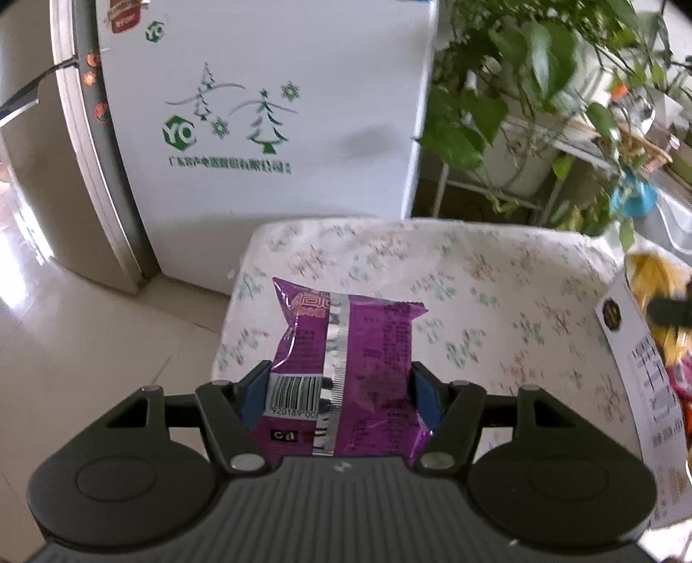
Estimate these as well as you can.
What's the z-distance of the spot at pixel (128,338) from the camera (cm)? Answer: 58.5 cm
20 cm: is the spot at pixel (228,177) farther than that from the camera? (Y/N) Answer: Y
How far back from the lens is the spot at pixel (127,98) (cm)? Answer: 36.4 cm
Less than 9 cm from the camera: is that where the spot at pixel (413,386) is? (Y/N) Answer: N
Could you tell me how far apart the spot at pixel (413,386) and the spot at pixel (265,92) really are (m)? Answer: 0.362 m
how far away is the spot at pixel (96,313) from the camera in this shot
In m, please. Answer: 0.623 m
